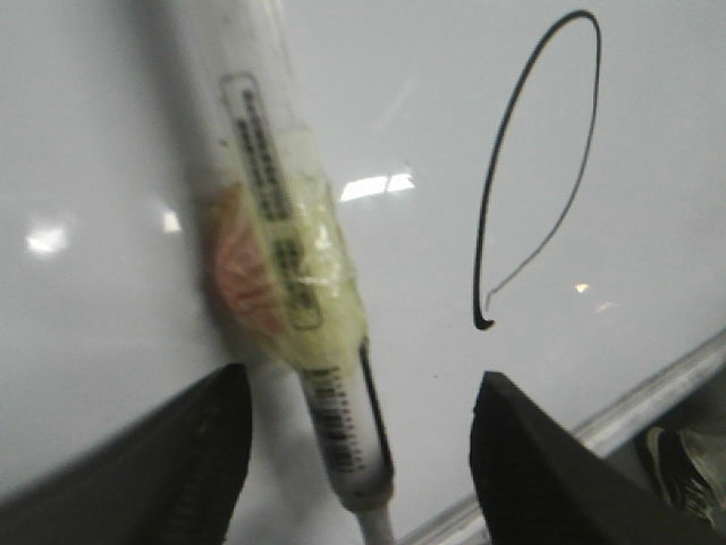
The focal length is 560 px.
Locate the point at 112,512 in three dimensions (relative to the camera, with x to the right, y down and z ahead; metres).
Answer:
(-0.029, 0.030, 0.065)

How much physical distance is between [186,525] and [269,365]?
0.188 ft

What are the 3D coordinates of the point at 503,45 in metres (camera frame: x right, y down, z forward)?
(0.040, -0.059, 0.163)

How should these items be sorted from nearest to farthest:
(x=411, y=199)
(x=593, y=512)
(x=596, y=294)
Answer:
(x=593, y=512), (x=411, y=199), (x=596, y=294)

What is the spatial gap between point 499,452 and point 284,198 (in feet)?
0.19

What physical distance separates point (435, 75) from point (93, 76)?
0.278 ft

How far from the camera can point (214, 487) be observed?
0.299ft

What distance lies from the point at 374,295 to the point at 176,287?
0.178 feet

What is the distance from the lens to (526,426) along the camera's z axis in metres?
0.09

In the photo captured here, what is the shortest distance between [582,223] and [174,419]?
0.540ft

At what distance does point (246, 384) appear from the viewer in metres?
0.11

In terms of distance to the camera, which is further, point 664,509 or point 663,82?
point 663,82

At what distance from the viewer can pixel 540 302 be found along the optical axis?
0.649ft

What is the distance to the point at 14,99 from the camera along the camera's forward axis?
0.09m

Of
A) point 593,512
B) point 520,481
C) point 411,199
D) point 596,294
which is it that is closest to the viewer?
point 593,512

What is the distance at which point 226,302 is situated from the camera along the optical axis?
122mm

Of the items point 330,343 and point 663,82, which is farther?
point 663,82

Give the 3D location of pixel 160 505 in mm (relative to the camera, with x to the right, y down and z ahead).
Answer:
(-24, 30, 67)

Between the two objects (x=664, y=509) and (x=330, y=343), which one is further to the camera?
(x=330, y=343)

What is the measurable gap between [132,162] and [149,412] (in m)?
0.05

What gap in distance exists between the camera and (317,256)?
0.337 feet

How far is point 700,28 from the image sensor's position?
0.23m

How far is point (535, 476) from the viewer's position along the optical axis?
0.08 meters
